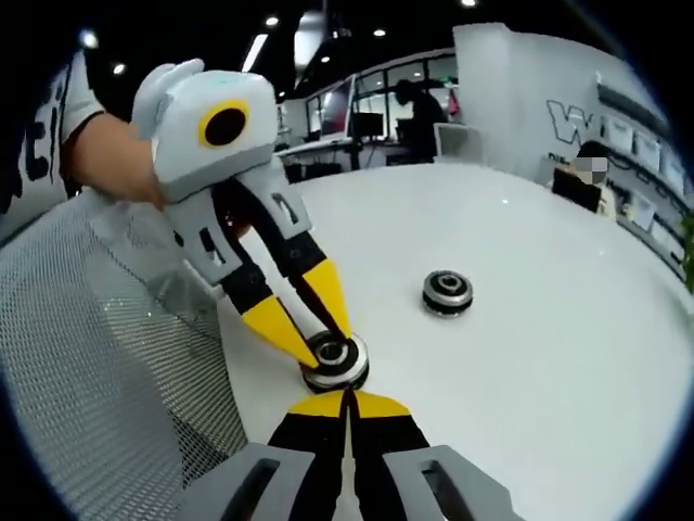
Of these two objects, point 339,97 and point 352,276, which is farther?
point 339,97

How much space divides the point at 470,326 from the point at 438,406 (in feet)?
0.230

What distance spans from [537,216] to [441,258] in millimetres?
269

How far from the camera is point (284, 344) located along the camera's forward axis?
120 mm

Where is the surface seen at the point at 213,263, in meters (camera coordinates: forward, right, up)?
(0.109, -0.074, 0.007)

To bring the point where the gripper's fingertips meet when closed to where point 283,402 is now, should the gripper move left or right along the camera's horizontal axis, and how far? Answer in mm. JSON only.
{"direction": "left", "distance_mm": 46}

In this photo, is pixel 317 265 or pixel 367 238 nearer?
pixel 317 265

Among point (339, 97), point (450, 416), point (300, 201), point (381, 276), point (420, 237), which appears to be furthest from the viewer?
point (339, 97)

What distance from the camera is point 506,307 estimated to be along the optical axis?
161mm

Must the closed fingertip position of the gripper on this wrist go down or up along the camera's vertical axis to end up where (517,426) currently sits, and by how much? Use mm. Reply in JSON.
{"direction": "down", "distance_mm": 26}

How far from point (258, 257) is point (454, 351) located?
25.1 centimetres

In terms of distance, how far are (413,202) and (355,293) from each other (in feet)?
0.835

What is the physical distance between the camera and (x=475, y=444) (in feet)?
0.283

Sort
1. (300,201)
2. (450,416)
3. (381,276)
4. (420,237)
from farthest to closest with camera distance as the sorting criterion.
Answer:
(420,237)
(381,276)
(300,201)
(450,416)

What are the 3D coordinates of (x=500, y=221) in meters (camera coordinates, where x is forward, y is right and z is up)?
(0.293, 0.234, 0.084)

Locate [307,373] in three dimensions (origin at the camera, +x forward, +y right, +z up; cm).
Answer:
(12.6, -2.5, -5.8)

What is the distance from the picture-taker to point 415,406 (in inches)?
4.53

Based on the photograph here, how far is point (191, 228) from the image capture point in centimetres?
10.0

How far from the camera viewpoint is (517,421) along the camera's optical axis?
0.088m

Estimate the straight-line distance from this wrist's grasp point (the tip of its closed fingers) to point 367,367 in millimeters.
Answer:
11

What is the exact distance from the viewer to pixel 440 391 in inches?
4.71

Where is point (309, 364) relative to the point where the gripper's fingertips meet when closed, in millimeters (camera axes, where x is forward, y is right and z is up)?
(-2, -27, 11)

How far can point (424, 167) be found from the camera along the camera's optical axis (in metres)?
0.663

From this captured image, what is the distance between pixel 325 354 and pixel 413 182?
1.596 ft

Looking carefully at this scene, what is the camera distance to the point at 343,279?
223 millimetres
